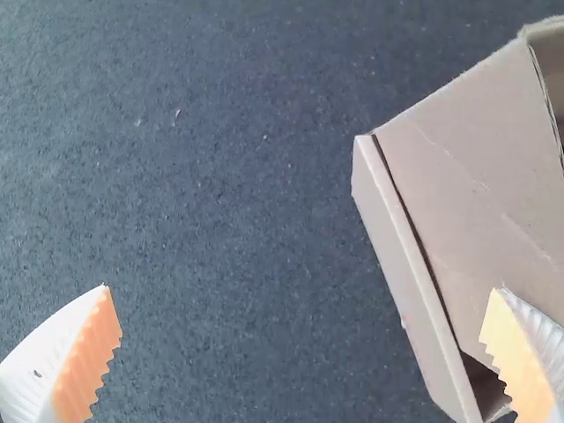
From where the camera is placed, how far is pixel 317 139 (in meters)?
0.277

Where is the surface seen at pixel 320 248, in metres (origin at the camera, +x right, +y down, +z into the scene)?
(0.009, 0.016, 0.271)

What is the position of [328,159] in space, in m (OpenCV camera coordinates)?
(0.014, -0.034, 0.276)

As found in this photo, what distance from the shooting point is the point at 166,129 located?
27.9 cm

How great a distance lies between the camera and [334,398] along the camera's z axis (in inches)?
10.31

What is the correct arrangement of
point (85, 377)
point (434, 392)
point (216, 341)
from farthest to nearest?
point (216, 341)
point (434, 392)
point (85, 377)

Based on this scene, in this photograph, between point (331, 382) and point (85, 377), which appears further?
point (331, 382)

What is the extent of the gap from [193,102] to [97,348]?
0.199m

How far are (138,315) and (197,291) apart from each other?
0.040 meters

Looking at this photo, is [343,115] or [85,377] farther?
[343,115]

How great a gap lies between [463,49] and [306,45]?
10.2 cm

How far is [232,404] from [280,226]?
10.8cm

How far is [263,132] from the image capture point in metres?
0.278

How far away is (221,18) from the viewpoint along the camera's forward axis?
288 millimetres

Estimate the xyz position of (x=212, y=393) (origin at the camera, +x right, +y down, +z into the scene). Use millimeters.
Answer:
(-53, 101, 263)

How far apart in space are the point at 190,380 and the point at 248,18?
227mm

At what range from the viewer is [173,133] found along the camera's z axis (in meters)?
0.279

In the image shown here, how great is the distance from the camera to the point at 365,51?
0.928 ft

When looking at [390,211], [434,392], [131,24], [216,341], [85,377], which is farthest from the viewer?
[131,24]

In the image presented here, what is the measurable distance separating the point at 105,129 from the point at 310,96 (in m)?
0.131

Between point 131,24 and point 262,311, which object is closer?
point 262,311

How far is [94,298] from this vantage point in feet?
0.390

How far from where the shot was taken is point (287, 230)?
0.272 meters
